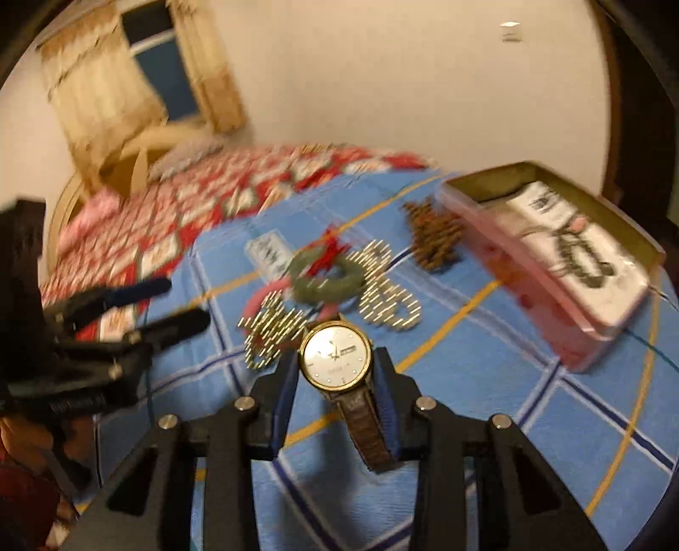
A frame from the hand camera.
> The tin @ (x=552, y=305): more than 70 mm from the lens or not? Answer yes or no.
Yes
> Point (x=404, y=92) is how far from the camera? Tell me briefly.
About 1066 mm from the camera.
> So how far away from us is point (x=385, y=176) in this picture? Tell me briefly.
The depth is 322 mm.
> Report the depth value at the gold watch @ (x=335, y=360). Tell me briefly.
I'd say 110 mm.
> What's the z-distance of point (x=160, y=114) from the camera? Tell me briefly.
Around 1341 mm.
